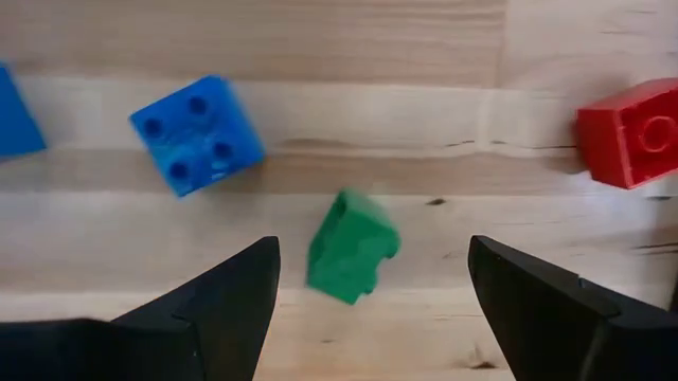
[request] Taking image rows numbered from the bottom, is the row of the blue block seen at (198, 134) minus the row of the small green block seen at (352, 246) negative or positive?
[reply] positive
[request] Is the blue block seen at (198, 134) the wrong answer to 'which is more to the right in this image, the blue block seen at (198, 134) or the small green block seen at (352, 246)?'
[reply] yes
[request] In a 180-degree rotated copy of this photo, is the gripper to the left of the blue block seen at (198, 134)?
[reply] yes
[request] Which side of the red block seen at (630, 131), left or right from the camera's view, can a gripper come in from sideways with no risk of bumping the small green block seen at (352, 246)?
[reply] right
